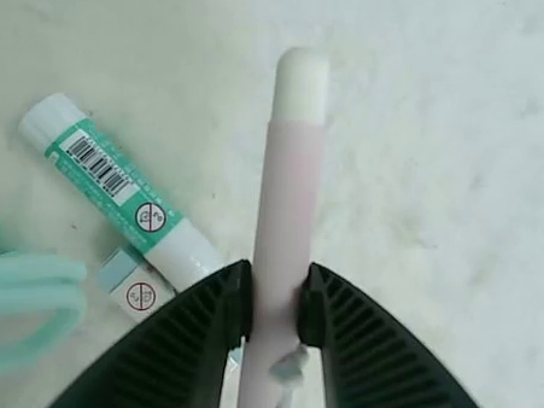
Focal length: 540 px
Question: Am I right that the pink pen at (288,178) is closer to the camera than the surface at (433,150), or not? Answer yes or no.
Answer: yes

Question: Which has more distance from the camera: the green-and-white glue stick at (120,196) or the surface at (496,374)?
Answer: the surface at (496,374)

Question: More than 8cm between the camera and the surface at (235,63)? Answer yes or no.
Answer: yes

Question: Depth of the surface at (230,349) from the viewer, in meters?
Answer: about 0.118m

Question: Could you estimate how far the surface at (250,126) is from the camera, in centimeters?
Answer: about 21.1cm

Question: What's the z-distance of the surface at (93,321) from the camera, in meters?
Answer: about 0.228m

